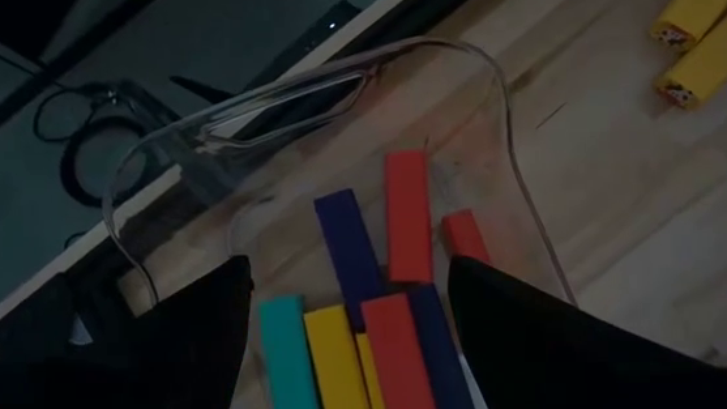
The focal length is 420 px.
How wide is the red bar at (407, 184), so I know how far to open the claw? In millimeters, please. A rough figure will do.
About 24 mm.
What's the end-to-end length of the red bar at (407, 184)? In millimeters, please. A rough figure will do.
About 74 mm.
